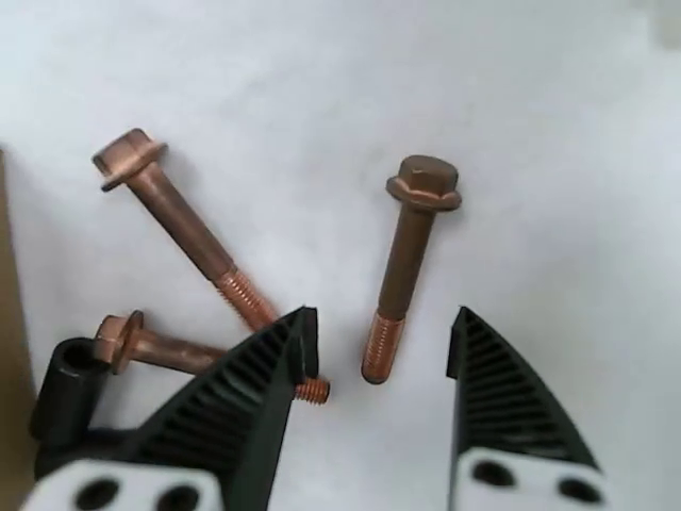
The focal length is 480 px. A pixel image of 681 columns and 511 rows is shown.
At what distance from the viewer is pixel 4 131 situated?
134 mm

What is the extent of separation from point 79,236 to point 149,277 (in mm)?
23

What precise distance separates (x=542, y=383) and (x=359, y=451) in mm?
99

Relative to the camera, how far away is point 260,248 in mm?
146

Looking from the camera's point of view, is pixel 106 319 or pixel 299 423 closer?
pixel 106 319

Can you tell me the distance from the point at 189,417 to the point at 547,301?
0.362ft

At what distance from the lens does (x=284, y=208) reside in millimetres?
140

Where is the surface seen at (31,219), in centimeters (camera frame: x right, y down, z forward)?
(-9.3, -1.0, 14.5)

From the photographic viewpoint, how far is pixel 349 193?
0.453 feet

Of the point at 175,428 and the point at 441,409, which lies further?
the point at 441,409

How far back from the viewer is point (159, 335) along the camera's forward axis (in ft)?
0.497

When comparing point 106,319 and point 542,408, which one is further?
point 106,319

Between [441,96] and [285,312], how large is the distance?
0.080 m

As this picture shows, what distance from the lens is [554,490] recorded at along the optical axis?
70mm

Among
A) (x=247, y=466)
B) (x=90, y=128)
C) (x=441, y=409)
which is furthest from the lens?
(x=441, y=409)

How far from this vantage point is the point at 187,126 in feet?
0.434

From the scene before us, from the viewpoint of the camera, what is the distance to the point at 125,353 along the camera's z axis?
14.6 cm

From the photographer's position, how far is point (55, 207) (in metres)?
0.143

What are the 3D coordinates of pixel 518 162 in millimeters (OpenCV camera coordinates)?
(49, -25, 133)

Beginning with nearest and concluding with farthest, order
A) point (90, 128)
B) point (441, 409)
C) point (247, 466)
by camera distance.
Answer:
point (247, 466)
point (90, 128)
point (441, 409)

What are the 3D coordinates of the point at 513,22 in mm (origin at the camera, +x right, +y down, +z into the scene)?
(43, -57, 120)

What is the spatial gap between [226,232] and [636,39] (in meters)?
0.121

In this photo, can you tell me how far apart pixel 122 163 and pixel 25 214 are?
0.155ft
